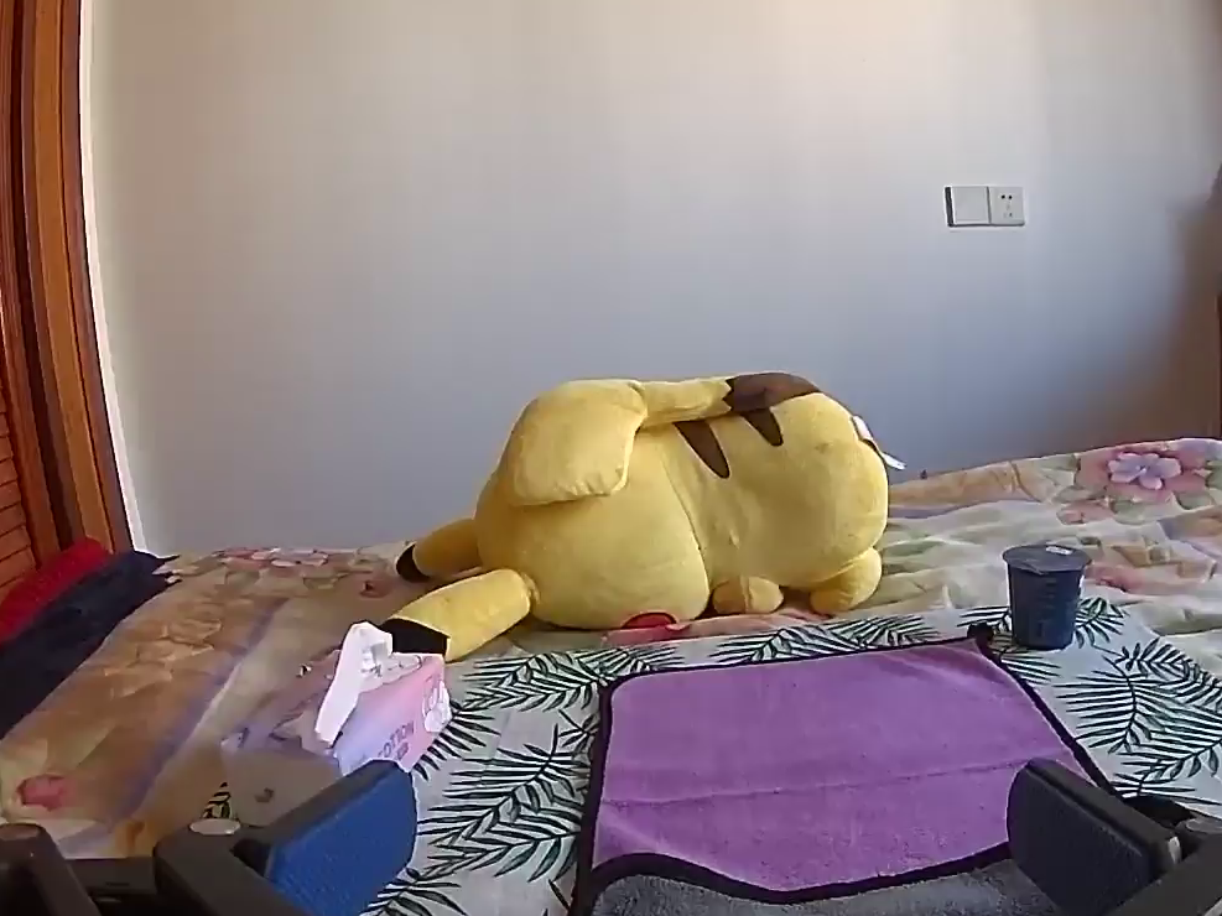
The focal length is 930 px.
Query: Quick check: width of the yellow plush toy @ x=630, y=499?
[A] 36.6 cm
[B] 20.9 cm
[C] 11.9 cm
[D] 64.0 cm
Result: B
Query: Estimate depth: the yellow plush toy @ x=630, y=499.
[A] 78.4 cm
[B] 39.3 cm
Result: A
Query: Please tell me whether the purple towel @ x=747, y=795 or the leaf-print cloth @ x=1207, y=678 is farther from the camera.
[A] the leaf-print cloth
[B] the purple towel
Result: A
